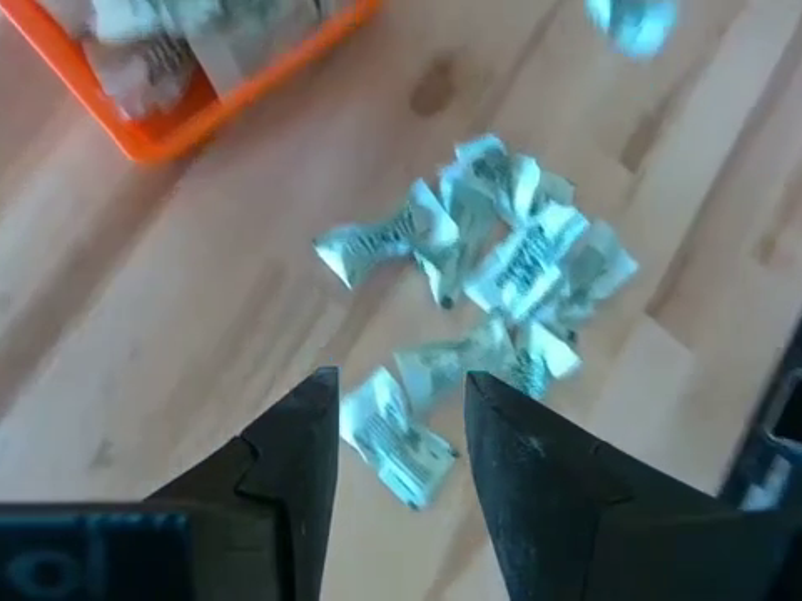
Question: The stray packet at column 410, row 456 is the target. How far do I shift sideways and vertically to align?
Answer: right: 1.2 centimetres, then down: 8.8 centimetres

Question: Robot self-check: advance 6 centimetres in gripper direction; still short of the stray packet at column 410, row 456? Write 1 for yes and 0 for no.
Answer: 1

